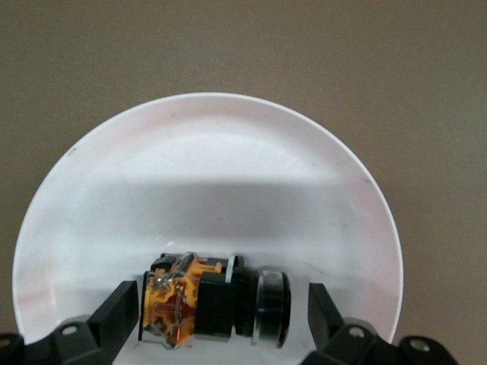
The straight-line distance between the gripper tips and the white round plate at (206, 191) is 5.8 cm.
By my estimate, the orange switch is 12.9 cm from the camera.
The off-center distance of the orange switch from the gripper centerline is 0.3 cm to the left.
